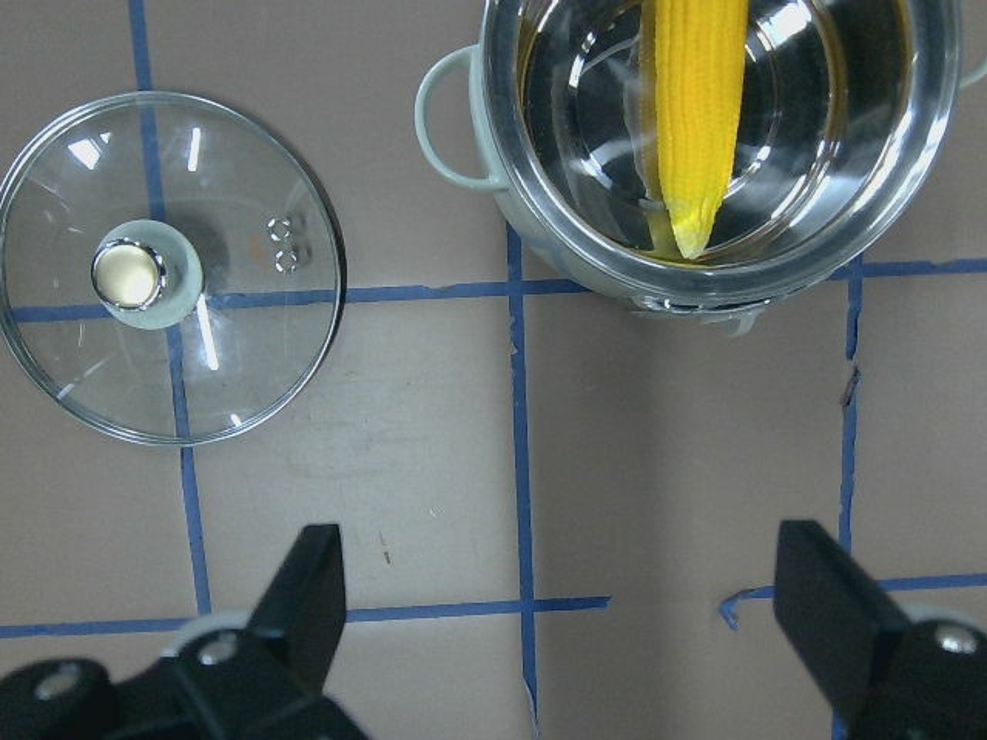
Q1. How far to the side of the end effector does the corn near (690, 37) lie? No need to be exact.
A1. 82mm right.

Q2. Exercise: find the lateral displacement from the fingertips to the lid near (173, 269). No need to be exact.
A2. 229mm left.

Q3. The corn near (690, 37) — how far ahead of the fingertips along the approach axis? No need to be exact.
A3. ~274mm.

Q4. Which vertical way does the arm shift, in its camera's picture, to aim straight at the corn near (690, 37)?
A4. Up.

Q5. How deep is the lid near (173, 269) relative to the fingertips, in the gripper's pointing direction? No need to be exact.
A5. ~306mm.

